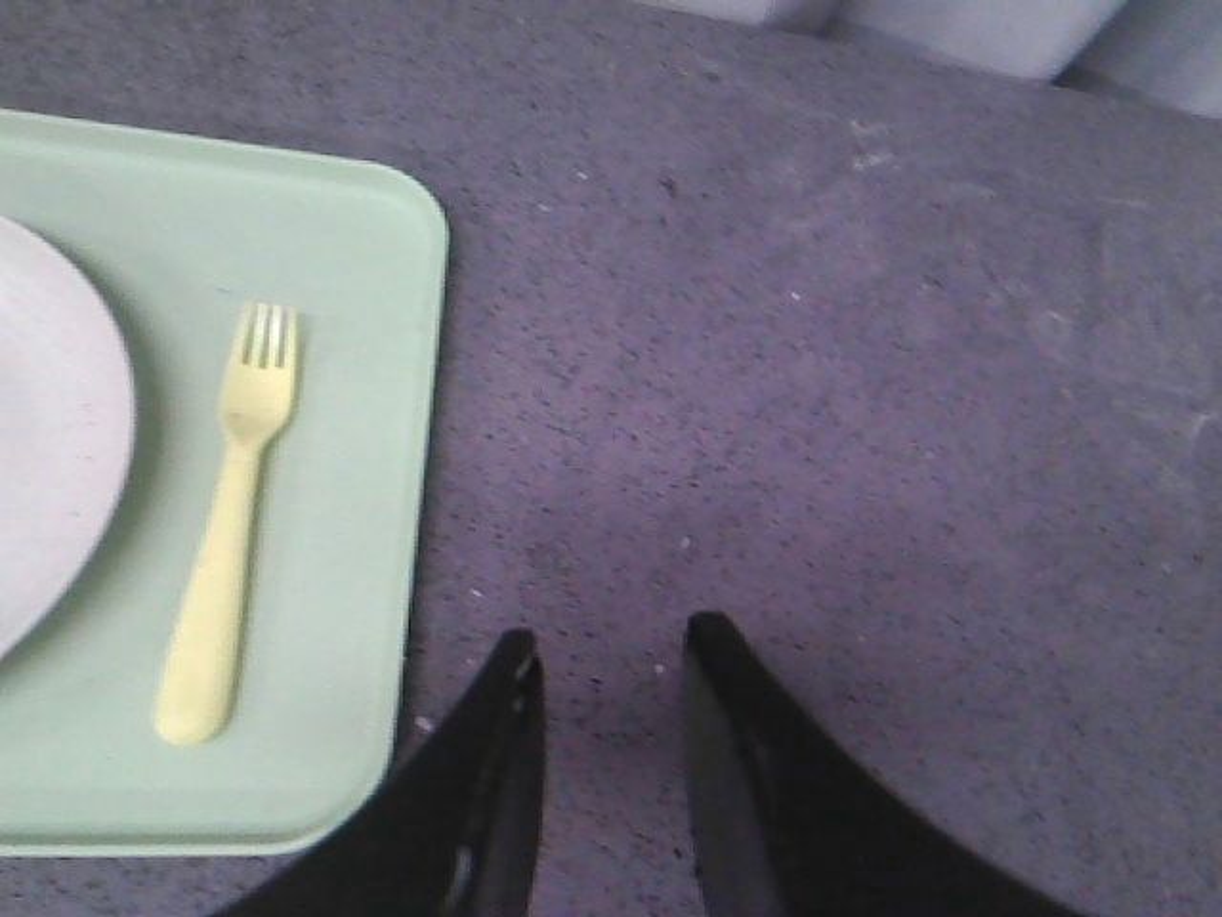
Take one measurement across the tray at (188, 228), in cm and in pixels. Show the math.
Real size ≈ 26.9 cm
Opposite edges: (223, 142), (223, 853)
Size in the image = 853 - 142 = 711 px
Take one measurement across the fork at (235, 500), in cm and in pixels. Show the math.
Real size ≈ 16.5 cm
Opposite edges: (185, 744), (276, 306)
Size in the image = √((276 - 185)² + (744 - 306)²) = 447 px
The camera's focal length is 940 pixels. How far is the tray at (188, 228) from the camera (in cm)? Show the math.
Depth = focal length × real size / size in the image = 940 × 26.9 / 711 = 35.6 cm
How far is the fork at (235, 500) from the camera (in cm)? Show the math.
Depth = focal length × real size / size in the image = 940 × 16.5 / 447 = 34.7 cm
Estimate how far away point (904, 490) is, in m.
0.406
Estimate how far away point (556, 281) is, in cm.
41.0
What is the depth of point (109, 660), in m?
0.314
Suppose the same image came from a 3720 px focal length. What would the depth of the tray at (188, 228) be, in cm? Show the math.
Depth = focal length × real size / size in the image = 3720 × 26.9 / 711 = 140.7 cm
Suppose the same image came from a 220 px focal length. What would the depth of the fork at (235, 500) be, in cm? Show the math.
Depth = focal length × real size / size in the image = 220 × 16.5 / 447 = 8.1 cm
